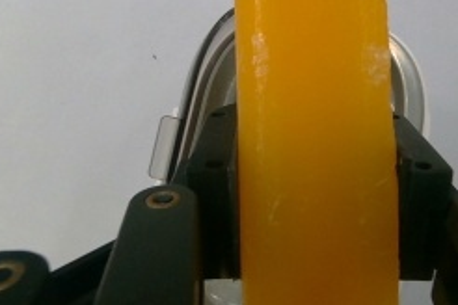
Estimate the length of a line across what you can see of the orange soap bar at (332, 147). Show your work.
Actual span ≈ 3.2 cm
Endpoints: (238, 150), (394, 146)
Span in the image = √((394 − 238)² + (150 − 146)²) = 156 px
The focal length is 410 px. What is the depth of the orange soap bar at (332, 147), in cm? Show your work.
Distance = focal length × actual span / span in the image = 410 × 3.2 / 156 = 8.4 cm
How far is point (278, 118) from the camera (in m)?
0.08
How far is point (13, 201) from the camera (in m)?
0.20
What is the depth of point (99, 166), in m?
0.20
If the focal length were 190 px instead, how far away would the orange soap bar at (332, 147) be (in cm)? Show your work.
Distance = focal length × actual span / span in the image = 190 × 3.2 / 156 = 3.9 cm
